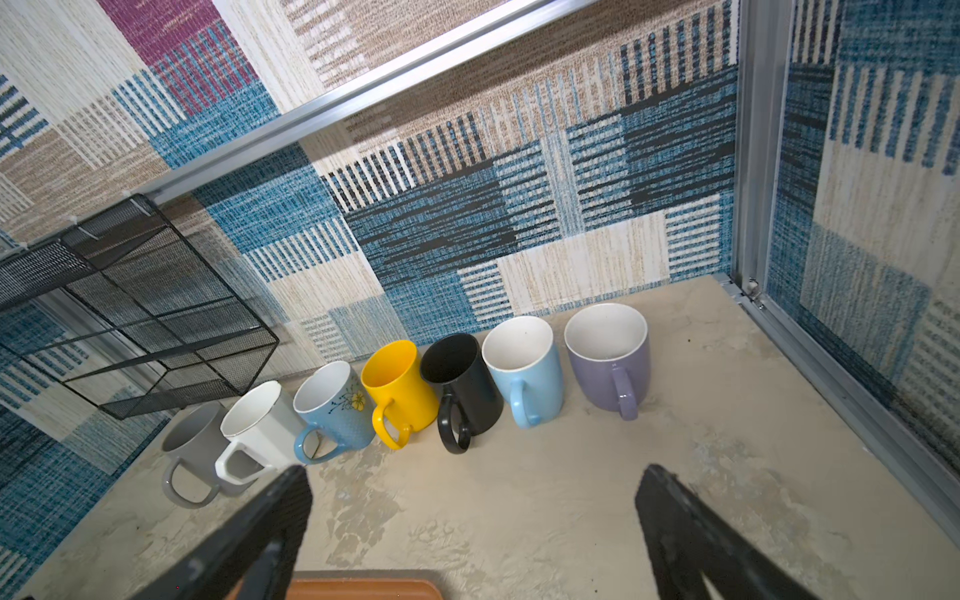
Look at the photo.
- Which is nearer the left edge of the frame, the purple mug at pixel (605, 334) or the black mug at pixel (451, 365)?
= the black mug
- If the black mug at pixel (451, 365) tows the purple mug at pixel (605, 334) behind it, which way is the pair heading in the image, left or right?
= left
